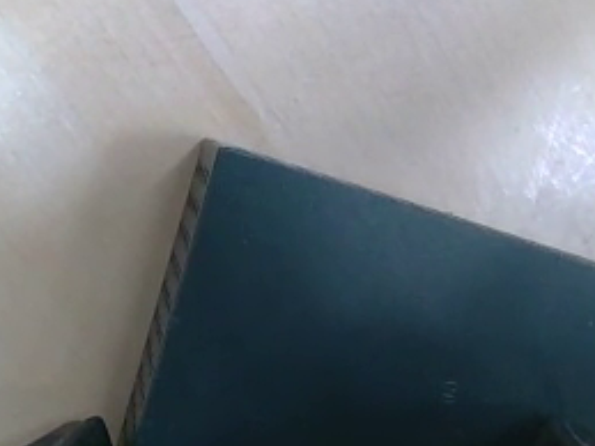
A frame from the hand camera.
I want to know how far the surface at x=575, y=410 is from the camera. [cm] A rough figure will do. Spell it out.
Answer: fourteen centimetres
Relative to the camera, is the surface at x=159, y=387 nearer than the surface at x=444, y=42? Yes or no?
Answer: yes
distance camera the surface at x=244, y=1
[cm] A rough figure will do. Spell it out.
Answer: fifteen centimetres
